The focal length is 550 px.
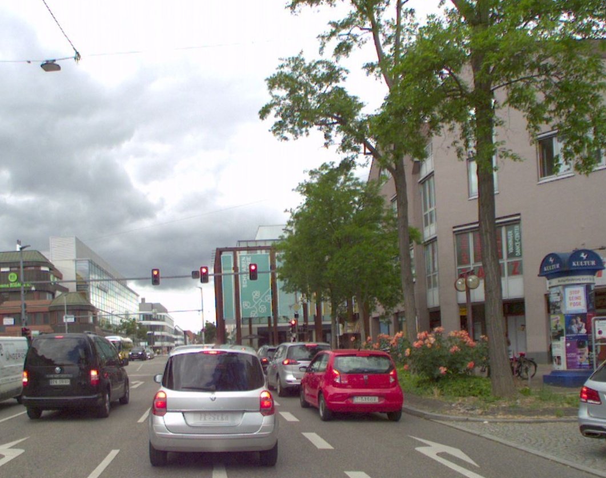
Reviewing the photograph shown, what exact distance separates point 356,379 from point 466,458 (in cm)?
376

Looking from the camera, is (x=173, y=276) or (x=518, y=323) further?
(x=173, y=276)

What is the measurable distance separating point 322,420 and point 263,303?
54.1 meters

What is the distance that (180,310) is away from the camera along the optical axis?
6346 cm

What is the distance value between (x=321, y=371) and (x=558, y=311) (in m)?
10.2

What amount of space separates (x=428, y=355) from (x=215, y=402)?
378 inches

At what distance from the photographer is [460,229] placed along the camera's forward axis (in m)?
31.4

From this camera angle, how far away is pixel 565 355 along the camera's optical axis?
18453 millimetres

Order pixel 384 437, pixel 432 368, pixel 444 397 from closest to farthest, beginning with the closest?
pixel 384 437 < pixel 444 397 < pixel 432 368

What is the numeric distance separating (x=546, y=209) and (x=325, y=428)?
72.5 feet

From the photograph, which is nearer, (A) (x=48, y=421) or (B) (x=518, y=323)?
(A) (x=48, y=421)

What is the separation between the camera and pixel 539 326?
28.3 m

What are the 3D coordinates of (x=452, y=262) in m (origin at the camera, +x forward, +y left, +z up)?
(31.44, -7.54, -1.45)

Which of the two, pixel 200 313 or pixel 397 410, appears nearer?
pixel 397 410

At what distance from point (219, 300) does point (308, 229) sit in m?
42.1

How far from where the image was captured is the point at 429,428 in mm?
10318

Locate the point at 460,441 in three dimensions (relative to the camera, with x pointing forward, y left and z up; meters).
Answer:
(9.04, -2.46, -3.23)

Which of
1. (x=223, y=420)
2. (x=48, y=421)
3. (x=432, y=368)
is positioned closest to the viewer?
(x=223, y=420)

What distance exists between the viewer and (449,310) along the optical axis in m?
31.1

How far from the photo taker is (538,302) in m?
28.5

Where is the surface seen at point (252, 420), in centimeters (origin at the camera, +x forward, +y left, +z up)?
(647, 63, -216)

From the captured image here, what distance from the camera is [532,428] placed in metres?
10.1

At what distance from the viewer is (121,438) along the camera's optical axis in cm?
837
